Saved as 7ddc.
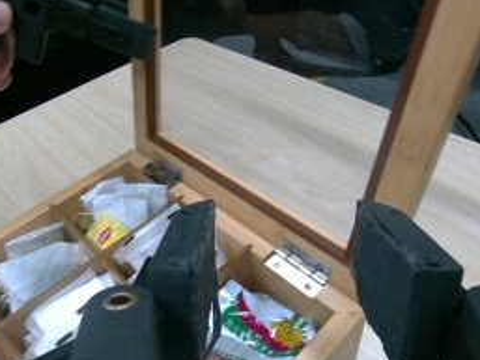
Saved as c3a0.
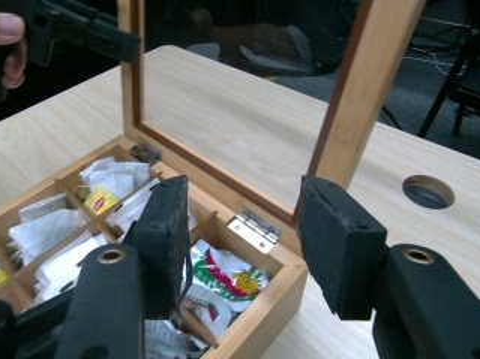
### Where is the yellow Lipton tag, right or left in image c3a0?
left

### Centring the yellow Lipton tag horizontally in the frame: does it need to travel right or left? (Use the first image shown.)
right

